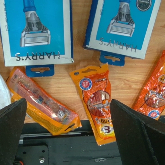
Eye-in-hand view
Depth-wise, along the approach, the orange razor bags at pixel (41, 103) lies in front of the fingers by 0.067 meters.
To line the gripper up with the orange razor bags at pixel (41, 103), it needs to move 0.052 meters to the left.
